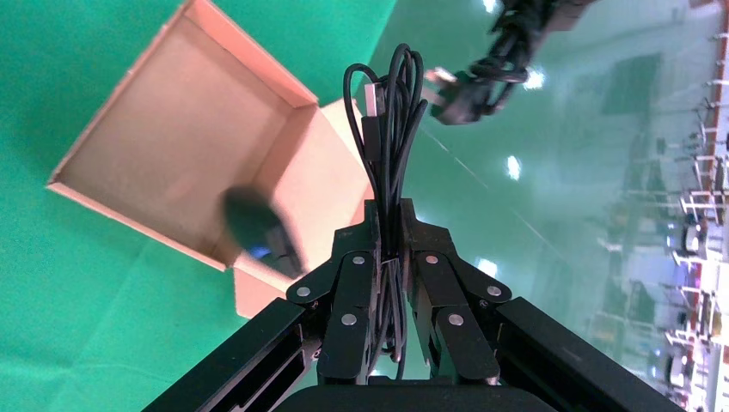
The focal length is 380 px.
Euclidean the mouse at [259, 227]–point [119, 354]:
19.5 cm
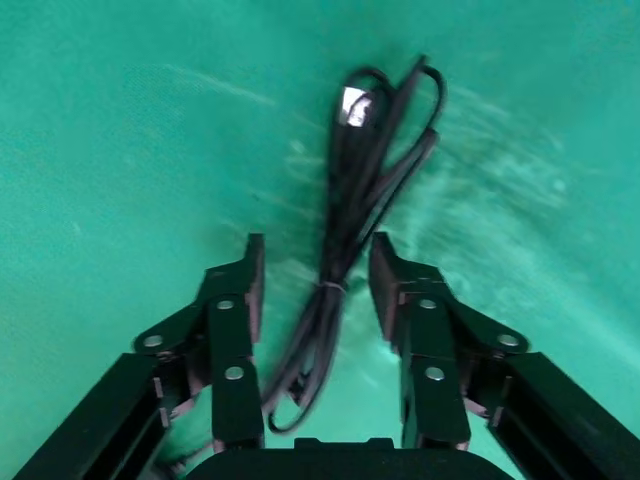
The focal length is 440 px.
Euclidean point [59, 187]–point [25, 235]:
2.4 cm
